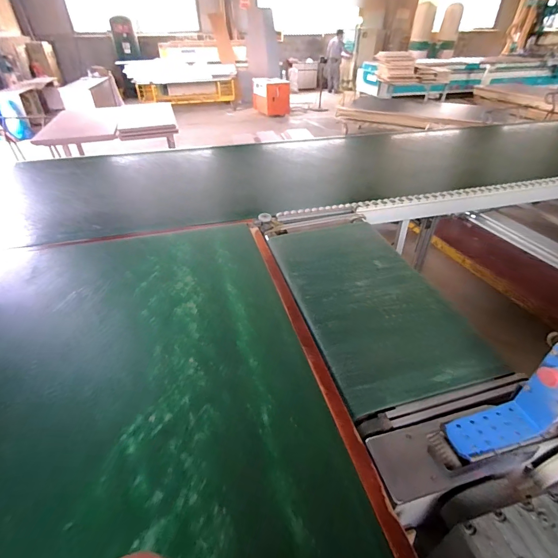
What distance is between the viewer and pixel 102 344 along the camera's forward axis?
0.982 meters

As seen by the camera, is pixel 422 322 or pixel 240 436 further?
pixel 422 322

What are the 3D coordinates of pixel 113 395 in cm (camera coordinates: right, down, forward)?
(-42.7, 30.0, 85.3)

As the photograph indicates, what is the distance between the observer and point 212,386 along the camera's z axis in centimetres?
85.7

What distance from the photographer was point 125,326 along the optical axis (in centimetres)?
103.5

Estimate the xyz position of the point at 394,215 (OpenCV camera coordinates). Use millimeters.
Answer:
(612, -340, 1755)

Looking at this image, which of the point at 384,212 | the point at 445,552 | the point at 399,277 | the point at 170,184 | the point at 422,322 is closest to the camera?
the point at 445,552

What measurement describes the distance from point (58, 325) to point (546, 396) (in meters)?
1.302

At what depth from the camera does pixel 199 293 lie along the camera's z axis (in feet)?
3.772

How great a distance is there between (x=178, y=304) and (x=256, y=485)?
615mm

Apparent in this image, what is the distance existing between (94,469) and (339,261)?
3.244 feet

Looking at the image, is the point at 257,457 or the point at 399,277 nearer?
the point at 257,457

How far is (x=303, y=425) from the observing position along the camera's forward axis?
0.773m

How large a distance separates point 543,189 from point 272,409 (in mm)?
2047

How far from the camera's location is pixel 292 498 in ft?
2.157

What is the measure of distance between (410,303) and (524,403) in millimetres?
441

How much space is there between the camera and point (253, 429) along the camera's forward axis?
771mm

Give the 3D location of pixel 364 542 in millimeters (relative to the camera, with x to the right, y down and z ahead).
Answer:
(156, 484, 606)

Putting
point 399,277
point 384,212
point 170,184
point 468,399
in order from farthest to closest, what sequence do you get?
point 170,184
point 384,212
point 399,277
point 468,399

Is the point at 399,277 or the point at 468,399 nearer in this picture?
the point at 468,399

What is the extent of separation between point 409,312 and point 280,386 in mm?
502

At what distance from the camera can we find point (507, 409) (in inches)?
29.85

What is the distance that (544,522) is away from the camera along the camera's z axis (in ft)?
2.096
